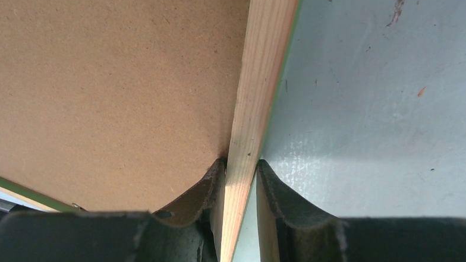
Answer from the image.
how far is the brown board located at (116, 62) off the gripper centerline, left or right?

6.5 centimetres left

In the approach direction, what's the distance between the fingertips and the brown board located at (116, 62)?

3.2 centimetres

